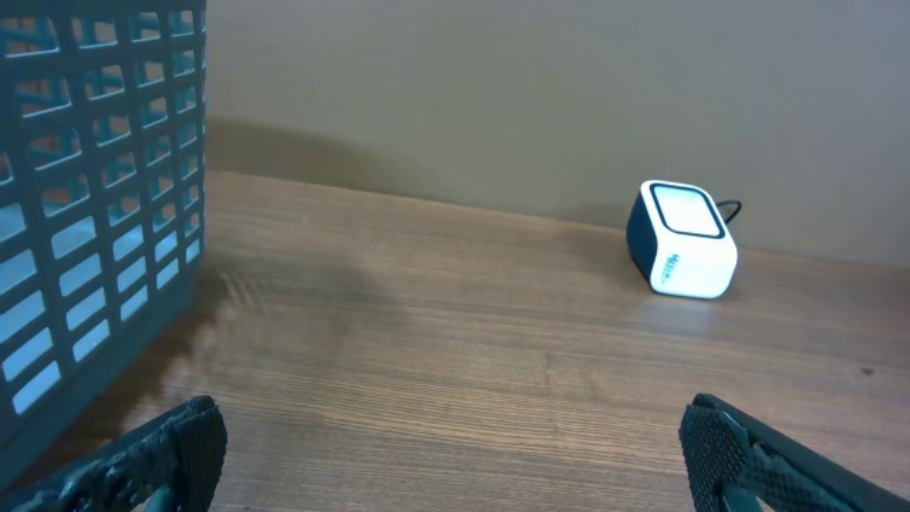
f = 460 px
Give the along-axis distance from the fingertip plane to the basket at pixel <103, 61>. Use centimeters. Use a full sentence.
The approach-axis offset between the TCP and the basket at pixel <103, 61> is 16.6 centimeters.
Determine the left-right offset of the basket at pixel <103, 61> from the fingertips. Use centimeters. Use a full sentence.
In the left-right direction, the basket at pixel <103, 61> is displaced from the claw by 16.8 centimeters to the left.
